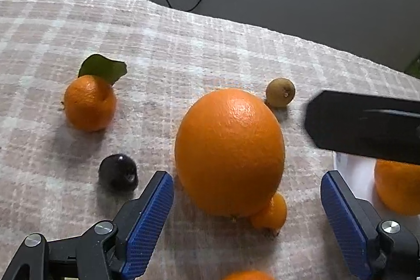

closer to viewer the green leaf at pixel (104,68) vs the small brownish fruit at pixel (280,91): the green leaf
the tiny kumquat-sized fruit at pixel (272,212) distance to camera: 15.3 cm
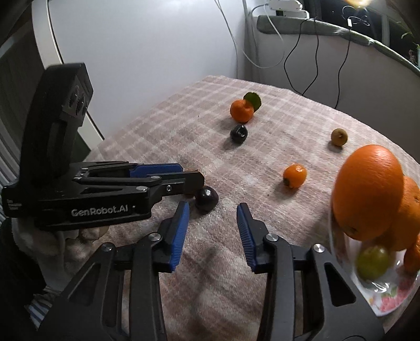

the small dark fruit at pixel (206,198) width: 2.4 cm
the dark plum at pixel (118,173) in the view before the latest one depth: 13.5 cm
